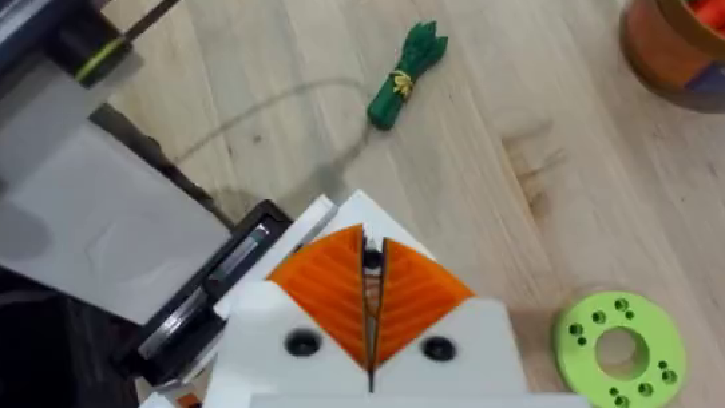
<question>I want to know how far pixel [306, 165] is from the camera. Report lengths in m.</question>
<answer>0.430</answer>
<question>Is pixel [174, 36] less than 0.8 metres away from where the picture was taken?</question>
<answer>Yep.</answer>
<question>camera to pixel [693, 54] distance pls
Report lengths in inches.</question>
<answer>13.6</answer>
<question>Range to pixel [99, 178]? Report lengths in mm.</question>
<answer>167</answer>
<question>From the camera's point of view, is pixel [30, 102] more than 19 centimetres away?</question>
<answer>Nope.</answer>
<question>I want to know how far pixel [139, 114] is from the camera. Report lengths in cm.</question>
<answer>45.5</answer>
